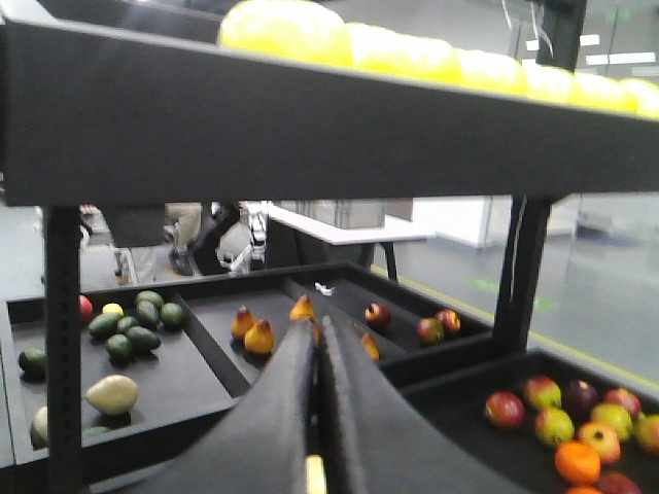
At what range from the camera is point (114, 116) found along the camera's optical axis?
288 mm

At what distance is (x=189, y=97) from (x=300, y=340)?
23.5 cm

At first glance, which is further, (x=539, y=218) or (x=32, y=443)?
(x=539, y=218)

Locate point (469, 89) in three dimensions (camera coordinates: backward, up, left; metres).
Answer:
(-0.445, 0.119, -0.130)

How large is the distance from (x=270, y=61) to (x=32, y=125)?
14.4 cm

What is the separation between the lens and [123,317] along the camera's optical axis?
1.369m

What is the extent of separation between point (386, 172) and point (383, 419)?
1.149 ft

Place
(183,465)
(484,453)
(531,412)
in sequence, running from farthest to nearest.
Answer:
(531,412) > (484,453) > (183,465)

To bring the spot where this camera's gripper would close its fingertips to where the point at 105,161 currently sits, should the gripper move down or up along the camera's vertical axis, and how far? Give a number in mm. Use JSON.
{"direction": "up", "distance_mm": 67}

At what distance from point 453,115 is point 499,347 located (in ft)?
3.423

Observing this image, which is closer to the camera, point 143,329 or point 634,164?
point 634,164

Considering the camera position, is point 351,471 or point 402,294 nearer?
point 351,471

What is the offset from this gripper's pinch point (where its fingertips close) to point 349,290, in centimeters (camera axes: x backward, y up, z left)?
(-171.5, -20.6, -10.9)

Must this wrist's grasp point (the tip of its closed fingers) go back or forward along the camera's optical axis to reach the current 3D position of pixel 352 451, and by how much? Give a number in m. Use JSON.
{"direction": "back", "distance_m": 0.050}

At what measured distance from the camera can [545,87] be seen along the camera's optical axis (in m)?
0.552

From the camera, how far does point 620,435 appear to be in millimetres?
1022

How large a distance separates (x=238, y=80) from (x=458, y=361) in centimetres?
113.2

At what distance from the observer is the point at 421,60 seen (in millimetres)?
439

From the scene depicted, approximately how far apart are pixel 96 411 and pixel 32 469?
0.253m

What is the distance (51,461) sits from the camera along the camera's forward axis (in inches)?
28.01

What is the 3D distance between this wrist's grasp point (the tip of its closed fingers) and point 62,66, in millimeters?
229

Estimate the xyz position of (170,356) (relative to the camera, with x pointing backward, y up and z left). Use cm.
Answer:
(-125.8, -32.3, 36.6)

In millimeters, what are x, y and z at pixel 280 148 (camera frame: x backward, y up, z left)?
(-355, 54, 27)

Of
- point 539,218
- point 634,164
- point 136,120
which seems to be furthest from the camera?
point 539,218

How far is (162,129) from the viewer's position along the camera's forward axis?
11.99 inches

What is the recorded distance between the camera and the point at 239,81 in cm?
32.3

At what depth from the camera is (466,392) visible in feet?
3.799
